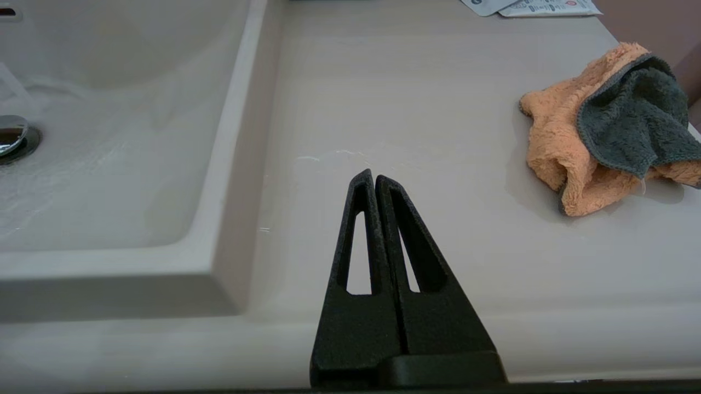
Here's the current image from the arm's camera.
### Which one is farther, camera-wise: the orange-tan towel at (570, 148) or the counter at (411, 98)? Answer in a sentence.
The counter sits farther back.

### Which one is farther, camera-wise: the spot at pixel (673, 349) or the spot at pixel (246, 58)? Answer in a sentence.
The spot at pixel (246, 58) sits farther back.

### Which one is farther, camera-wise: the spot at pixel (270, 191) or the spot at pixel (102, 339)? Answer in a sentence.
The spot at pixel (270, 191) sits farther back.

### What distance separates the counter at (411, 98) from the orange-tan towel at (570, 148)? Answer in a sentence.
I get 0.140 m.

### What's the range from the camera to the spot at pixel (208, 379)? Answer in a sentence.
It's roughly 0.203 m from the lens.

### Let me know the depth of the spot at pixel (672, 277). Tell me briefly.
Estimated at 0.228 m.

